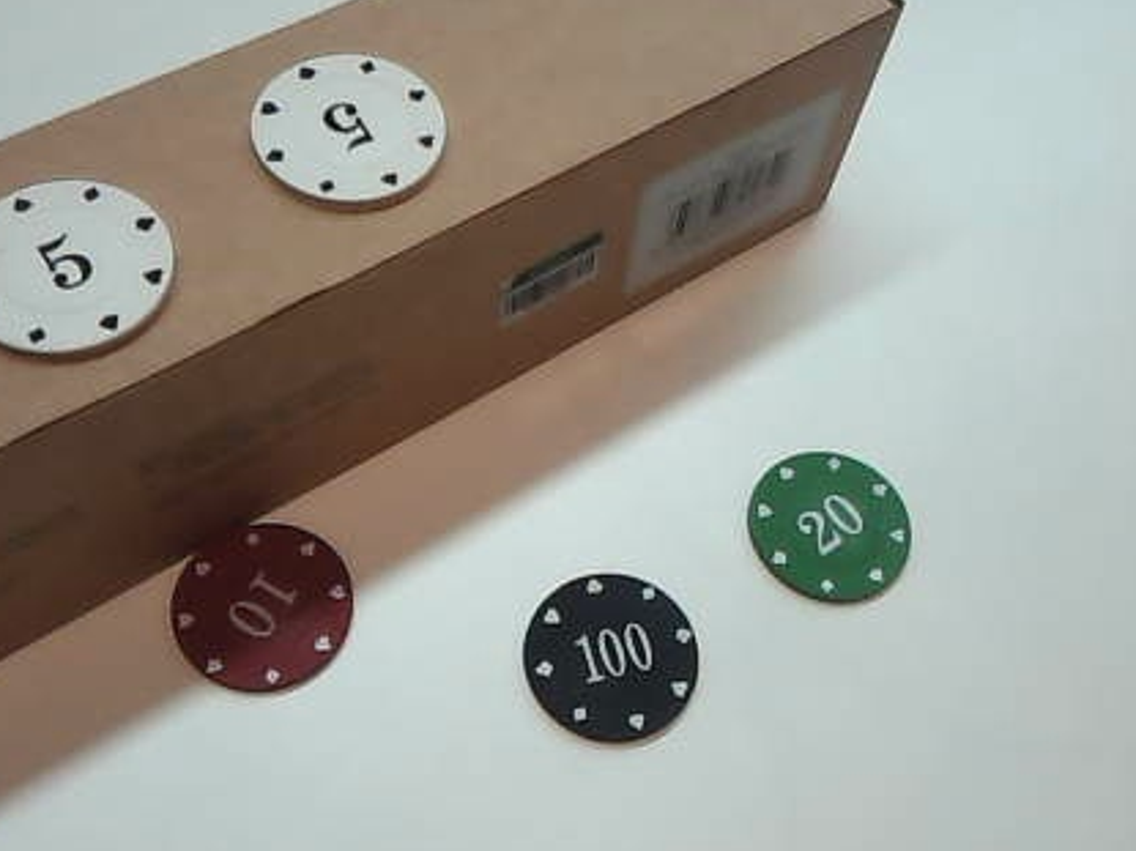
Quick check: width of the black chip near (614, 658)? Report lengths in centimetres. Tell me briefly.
The width of the black chip near (614, 658) is 3.9 centimetres.
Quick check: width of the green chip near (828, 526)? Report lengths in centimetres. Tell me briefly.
The width of the green chip near (828, 526) is 3.9 centimetres.
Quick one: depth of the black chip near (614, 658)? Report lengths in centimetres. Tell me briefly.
The black chip near (614, 658) sits 27.1 centimetres from the camera.
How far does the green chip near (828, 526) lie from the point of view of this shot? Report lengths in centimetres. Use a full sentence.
The z-distance from the camera to the green chip near (828, 526) is 29.2 centimetres.
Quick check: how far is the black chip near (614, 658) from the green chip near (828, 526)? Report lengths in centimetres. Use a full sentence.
The black chip near (614, 658) and the green chip near (828, 526) sit about 6.2 centimetres from each other.
